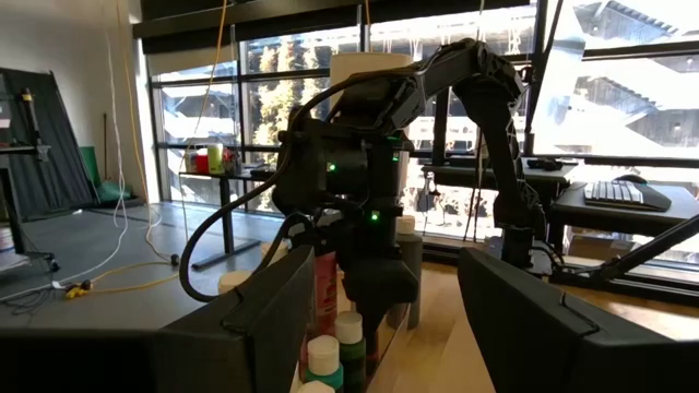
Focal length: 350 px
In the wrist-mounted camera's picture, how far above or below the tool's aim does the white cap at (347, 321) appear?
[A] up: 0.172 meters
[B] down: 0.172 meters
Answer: B
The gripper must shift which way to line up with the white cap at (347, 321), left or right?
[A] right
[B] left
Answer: B
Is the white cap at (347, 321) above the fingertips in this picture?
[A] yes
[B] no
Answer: B
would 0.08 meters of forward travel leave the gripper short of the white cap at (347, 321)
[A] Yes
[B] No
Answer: A
